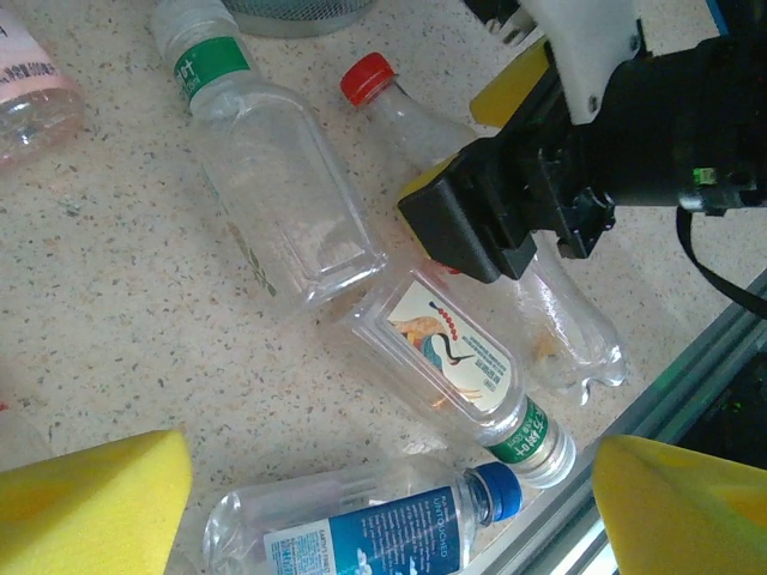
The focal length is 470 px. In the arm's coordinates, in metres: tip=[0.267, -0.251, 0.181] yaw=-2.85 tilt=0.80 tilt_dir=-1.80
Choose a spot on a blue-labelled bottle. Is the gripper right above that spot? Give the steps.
Blue-labelled bottle: pixel (360, 533)
Spot straight below the gripper: (242, 410)
Error right in the image ≈ 0.043 m
Error up in the image ≈ -0.051 m
Image right, in the arm's axes = (cos(yaw), sin(yaw)) = (cos(-2.85), sin(-2.85)) = (-0.958, -0.287)
Image up, in the arm's axes = (-sin(yaw), cos(yaw)) = (0.287, -0.958)
Move = error right × image right + error up × image up = 0.043 × (-0.958, -0.287) + (-0.051) × (0.287, -0.958) = (-0.056, 0.037) m
New position = tip + move = (0.267, -0.251) + (-0.056, 0.037) = (0.211, -0.214) m
Distance to move = √((-0.056)² + 0.037²) = 0.067 m
Lined up (within 0.02 m)? 0.067 ≥ 0.02, so no
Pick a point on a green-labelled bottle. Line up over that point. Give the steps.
Green-labelled bottle: pixel (270, 156)
Spot straight below the gripper: (242, 410)
Error right in the image ≈ -0.005 m (measured in the arm's xy plane; from this camera angle, the point appears right of the landing spot)
Error up in the image ≈ 0.114 m
Image right, in the arm's axes = (cos(yaw), sin(yaw)) = (cos(-2.85), sin(-2.85)) = (-0.958, -0.287)
Image up, in the arm's axes = (-sin(yaw), cos(yaw)) = (0.287, -0.958)
Move = error right × image right + error up × image up = -0.005 × (-0.958, -0.287) + 0.114 × (0.287, -0.958) = (0.038, -0.108) m
New position = tip + move = (0.267, -0.251) + (0.038, -0.108) = (0.305, -0.359) m
Distance to move = √(0.038² + (-0.108)²) = 0.114 m
Lined up to begin with (within 0.02 m)? 0.114 ≥ 0.02, so no
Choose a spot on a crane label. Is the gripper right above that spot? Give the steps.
Crane label: pixel (461, 365)
Spot straight below the gripper: (242, 410)
Error right in the image ≈ 0.095 m
Error up in the image ≈ 0.023 m
Image right, in the arm's axes = (cos(yaw), sin(yaw)) = (cos(-2.85), sin(-2.85)) = (-0.958, -0.287)
Image up, in the arm's axes = (-sin(yaw), cos(yaw)) = (0.287, -0.958)
Move = error right × image right + error up × image up = 0.095 × (-0.958, -0.287) + 0.023 × (0.287, -0.958) = (-0.084, -0.049) m
New position = tip + move = (0.267, -0.251) + (-0.084, -0.049) = (0.183, -0.300) m
Distance to move = √((-0.084)² + (-0.049)²) = 0.097 m
Lined up (within 0.02 m)? 0.097 ≥ 0.02, so no
